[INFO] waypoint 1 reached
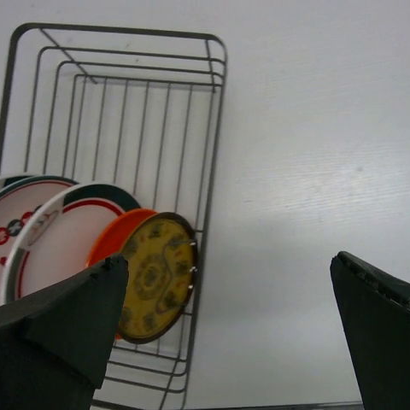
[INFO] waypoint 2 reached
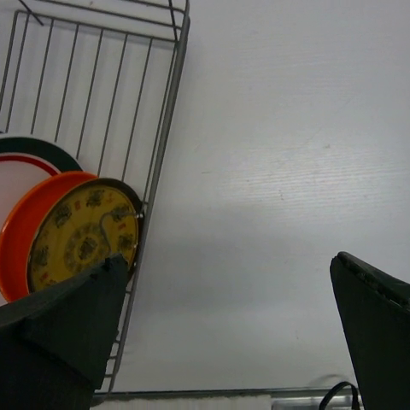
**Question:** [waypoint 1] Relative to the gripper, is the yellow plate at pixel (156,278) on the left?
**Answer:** yes

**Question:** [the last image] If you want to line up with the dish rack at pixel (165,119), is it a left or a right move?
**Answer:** left

